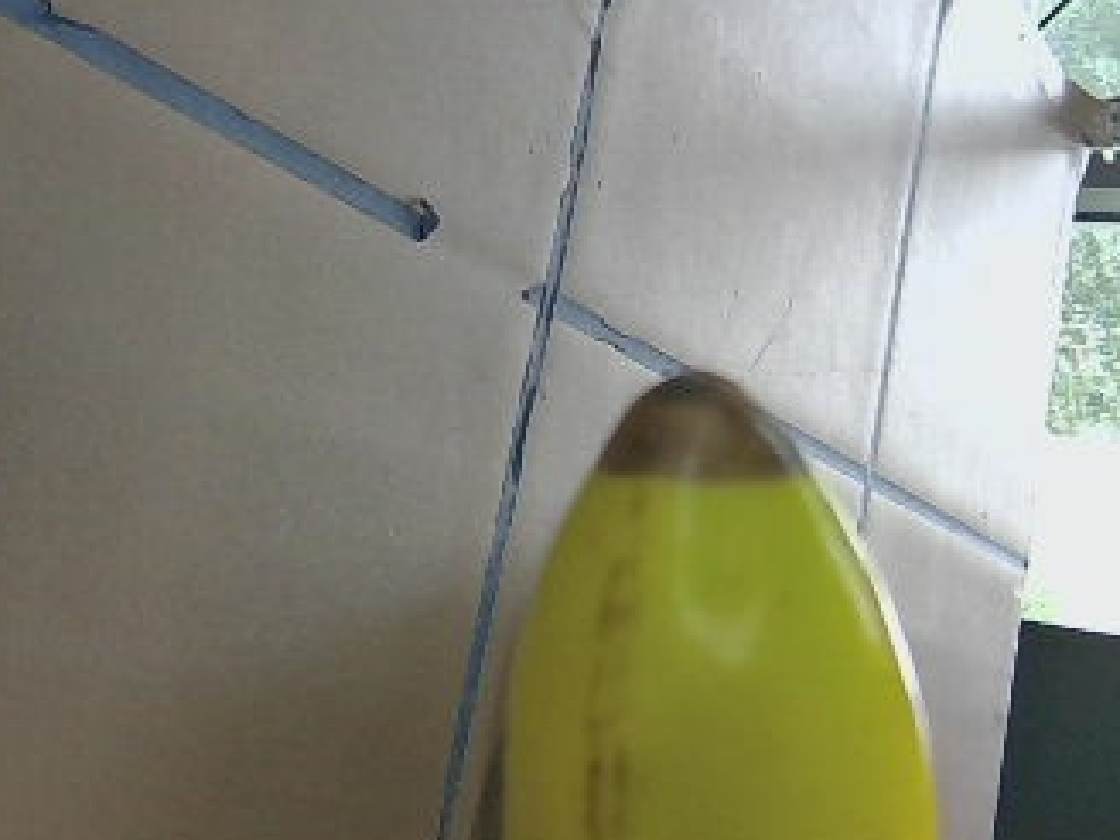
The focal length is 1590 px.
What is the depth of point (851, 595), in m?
0.128
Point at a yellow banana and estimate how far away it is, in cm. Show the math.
Location: (715, 821)
Edge pixels: (507, 742), (923, 742)
Size in the image = 923 − 507 = 416 px
Actual size ≈ 3.3 cm
Depth = focal length × actual size ÷ size in the image = 1590 × 3.3 ÷ 416 = 12.6 cm
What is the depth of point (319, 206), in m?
0.520
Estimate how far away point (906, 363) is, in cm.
102.1
